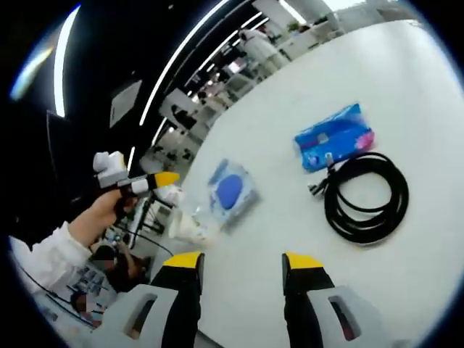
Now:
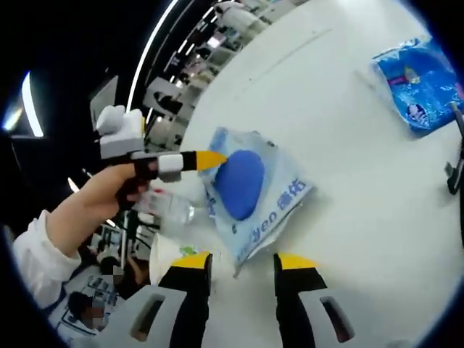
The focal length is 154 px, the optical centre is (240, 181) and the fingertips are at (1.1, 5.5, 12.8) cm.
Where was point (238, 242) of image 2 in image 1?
[223, 219]
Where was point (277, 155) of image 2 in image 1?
[247, 179]
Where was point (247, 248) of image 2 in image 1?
[227, 219]
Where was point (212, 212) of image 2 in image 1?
[212, 207]
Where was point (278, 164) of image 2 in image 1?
[247, 183]
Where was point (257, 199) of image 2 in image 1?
[235, 200]
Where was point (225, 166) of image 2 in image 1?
[222, 182]
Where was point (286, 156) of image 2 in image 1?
[251, 180]
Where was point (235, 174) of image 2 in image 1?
[227, 187]
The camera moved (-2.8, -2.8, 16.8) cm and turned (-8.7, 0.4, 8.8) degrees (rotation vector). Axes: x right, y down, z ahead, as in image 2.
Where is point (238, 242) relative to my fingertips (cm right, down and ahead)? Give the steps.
In image 1: (223, 219)
Lens distortion: small
With the camera's turn undone = (223, 219) rotated by (8.7, -0.4, -8.8) degrees = (226, 197)
Shift in y = 197 - 242 = -45 px
Pixels from centre = 197 - 181 = 16 px
Depth = (focal length * move down - pixels from centre * move ahead) / shift = (154 * (-2.8) - 16 * 16.8) / (-45) = (-431.2 - 268.8) / (-45) = -700 / (-45) = 15.6 cm
Right of the camera ≈ -0.2 cm
Down from the camera ≈ 6.5 cm
From the fingertips = (right, down, depth) - fingertips = (-0.2, 6.5, 15.6) - (1.1, 5.5, 12.8) = (-1.3, 1.0, 2.8) cm
Between the fingers? no
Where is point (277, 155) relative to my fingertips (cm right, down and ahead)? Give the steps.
In image 1: (247, 179)
Lens distortion: small
With the camera's turn undone = (247, 179) rotated by (8.7, -0.4, -8.8) degrees = (244, 154)
Shift in x = 244 - 277 = -33 px
Pixels from centre = 244 - 240 = 4 px
Depth = (focal length * move right - pixels from centre * move ahead) / shift = (154 * (-2.8) - 4 * 16.8) / (-33) = (-431.2 - 67.2) / (-33) = -498.4 / (-33) = 15.1 cm
Right of the camera = (x - centre x) * depth / focal length = (277 - 240) * 15.1 / 154 = 3.6 cm
Down from the camera = (y - centre y) * depth / focal length = (155 - 181) * 15.1 / 154 = -2.5 cm
From the fingertips = (right, down, depth) - fingertips = (3.6, -2.5, 15.1) - (1.1, 5.5, 12.8) = (2.5, -8.0, 2.3) cm
Between the fingers? no
